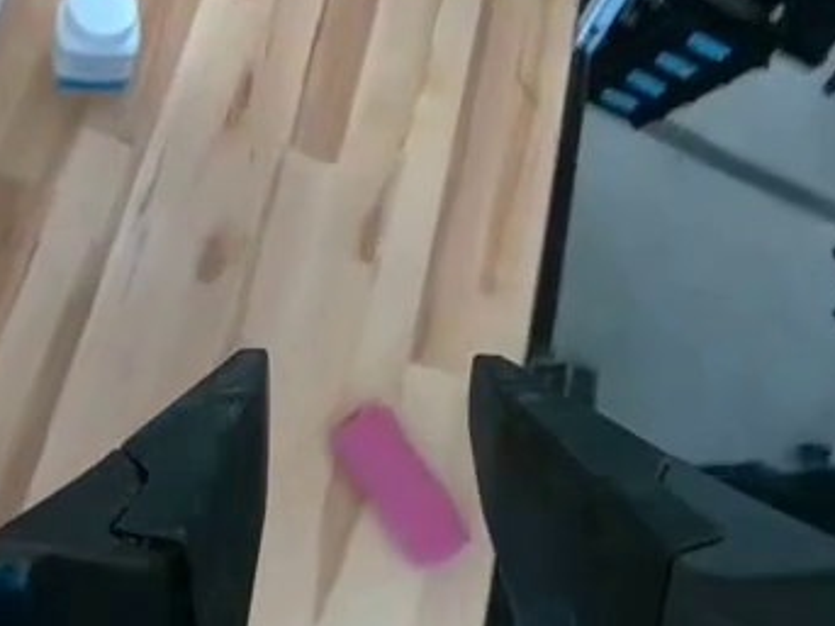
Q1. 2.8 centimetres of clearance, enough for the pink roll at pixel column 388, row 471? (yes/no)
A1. no

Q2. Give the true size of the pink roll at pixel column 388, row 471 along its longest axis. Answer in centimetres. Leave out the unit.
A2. 11.0

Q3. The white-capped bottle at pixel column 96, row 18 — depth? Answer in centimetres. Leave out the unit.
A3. 45.8

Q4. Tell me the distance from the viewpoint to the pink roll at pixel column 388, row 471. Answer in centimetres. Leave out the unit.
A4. 50.8

